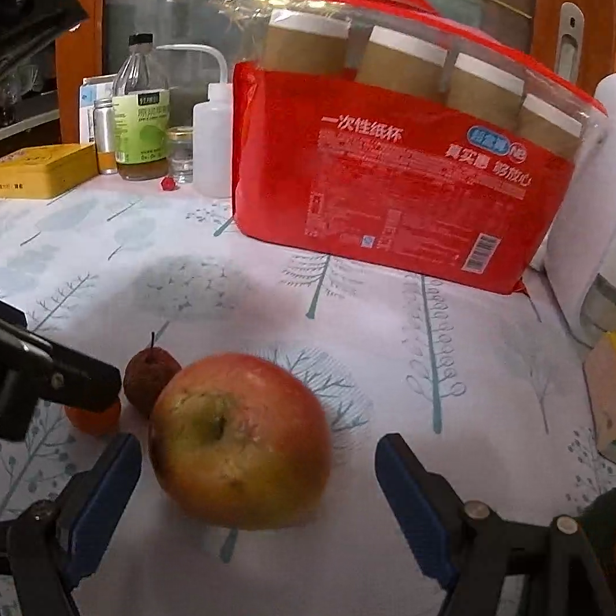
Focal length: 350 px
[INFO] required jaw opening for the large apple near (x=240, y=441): 6.1 cm
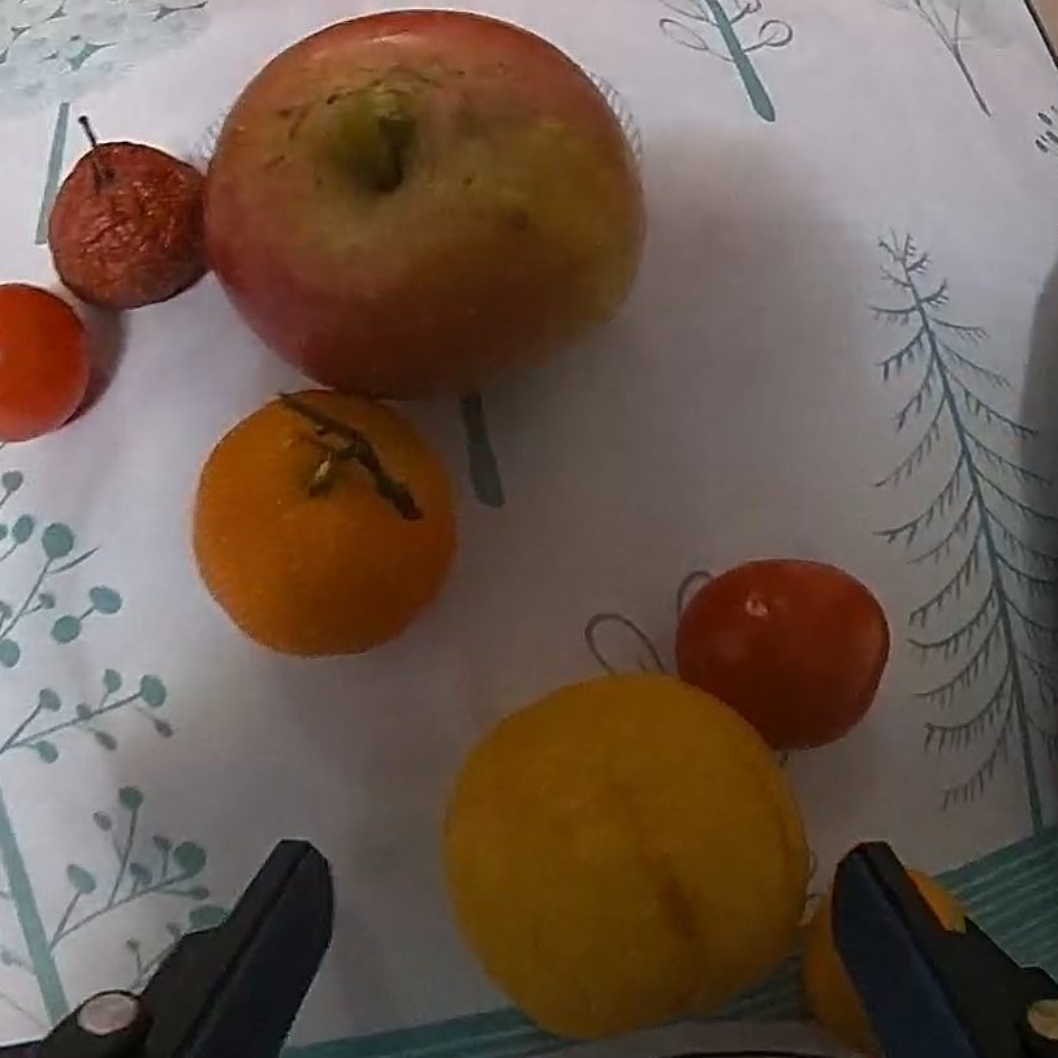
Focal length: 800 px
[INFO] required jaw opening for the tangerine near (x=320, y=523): 3.8 cm
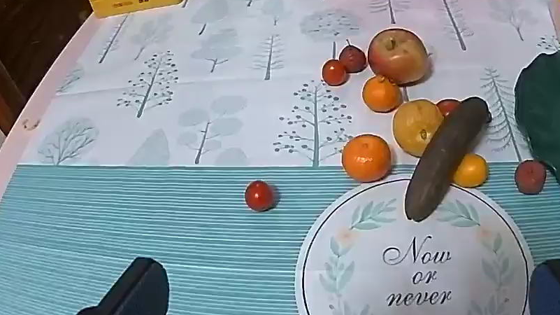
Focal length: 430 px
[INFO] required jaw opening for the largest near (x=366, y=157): 4.8 cm
